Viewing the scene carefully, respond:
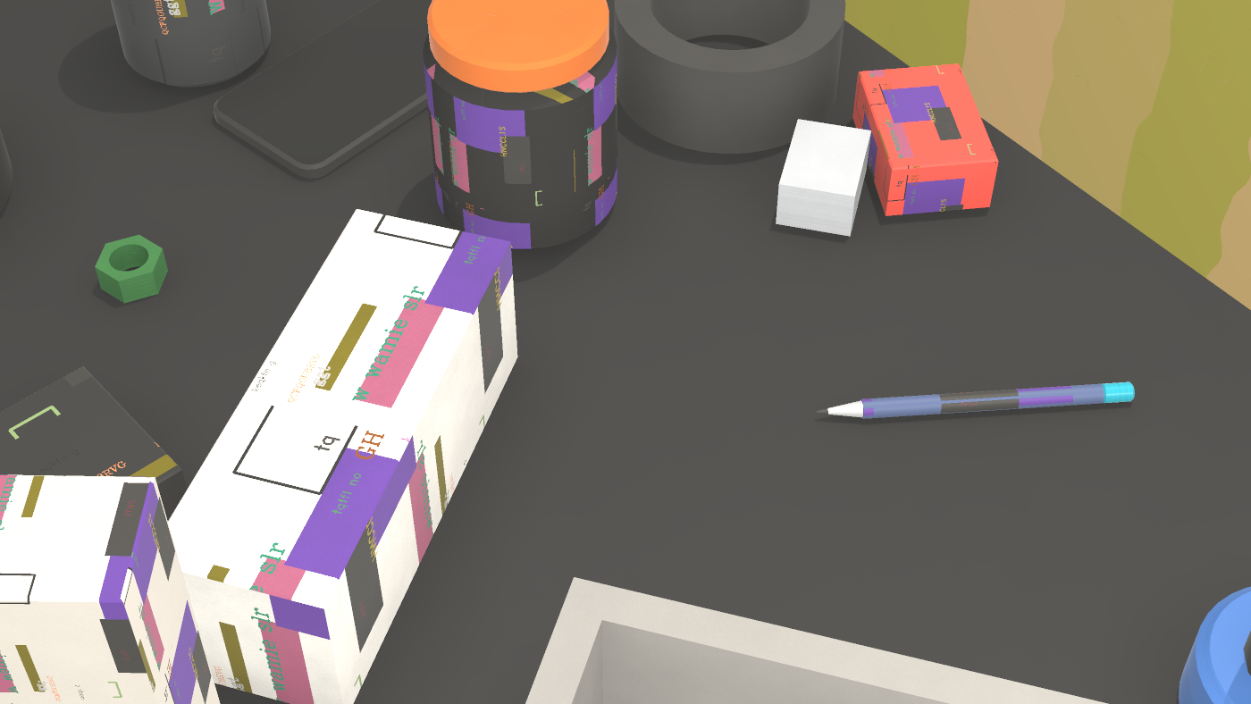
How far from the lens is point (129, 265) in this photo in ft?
2.674

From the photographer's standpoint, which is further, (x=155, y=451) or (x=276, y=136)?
(x=276, y=136)

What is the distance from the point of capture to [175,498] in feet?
2.330

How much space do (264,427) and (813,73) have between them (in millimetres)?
330

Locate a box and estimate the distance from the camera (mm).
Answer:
(345, 457), 652 mm

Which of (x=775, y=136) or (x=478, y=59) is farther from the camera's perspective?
(x=775, y=136)

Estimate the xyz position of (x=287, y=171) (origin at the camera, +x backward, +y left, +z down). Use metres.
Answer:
(-0.861, 0.158, -0.084)

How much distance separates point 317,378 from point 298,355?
0.014 meters

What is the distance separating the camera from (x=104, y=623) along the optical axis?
46.0cm

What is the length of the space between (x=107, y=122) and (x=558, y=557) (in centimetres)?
34.2

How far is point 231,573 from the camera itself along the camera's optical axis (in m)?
0.617

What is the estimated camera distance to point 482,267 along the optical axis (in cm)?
71.8

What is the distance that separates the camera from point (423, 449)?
0.677 meters

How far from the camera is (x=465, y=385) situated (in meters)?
0.712

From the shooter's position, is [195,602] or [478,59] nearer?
[195,602]

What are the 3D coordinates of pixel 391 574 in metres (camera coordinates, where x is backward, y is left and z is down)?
(-0.672, 0.085, 0.081)

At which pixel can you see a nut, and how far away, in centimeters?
(128, 258), 81.2 centimeters

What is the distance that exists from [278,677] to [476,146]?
246 mm

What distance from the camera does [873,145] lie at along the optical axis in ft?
2.788
